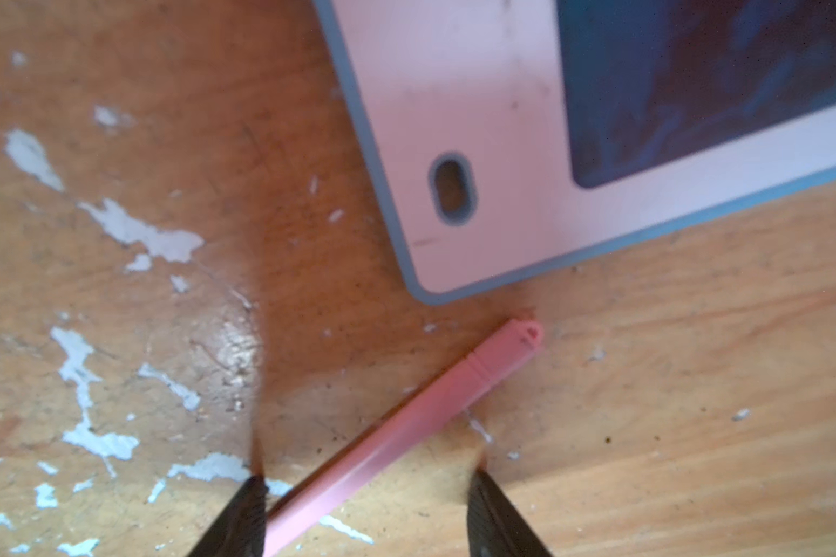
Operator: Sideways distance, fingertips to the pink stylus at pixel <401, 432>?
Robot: right 6 mm
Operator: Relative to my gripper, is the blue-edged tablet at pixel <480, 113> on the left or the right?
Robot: right
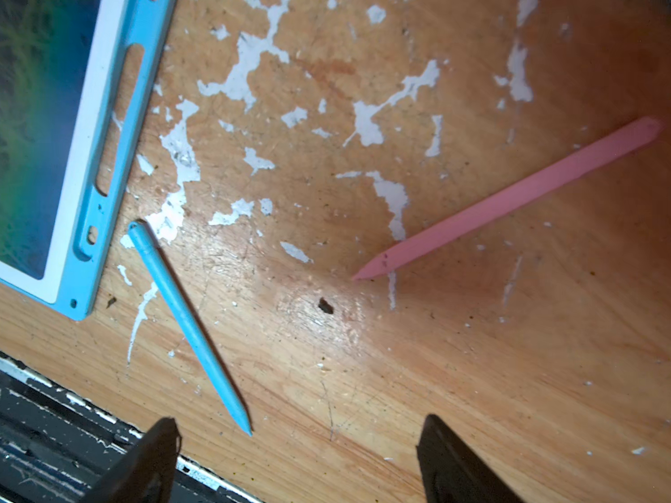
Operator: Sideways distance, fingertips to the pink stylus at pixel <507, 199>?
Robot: right 81 mm
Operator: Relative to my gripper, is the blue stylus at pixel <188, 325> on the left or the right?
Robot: left
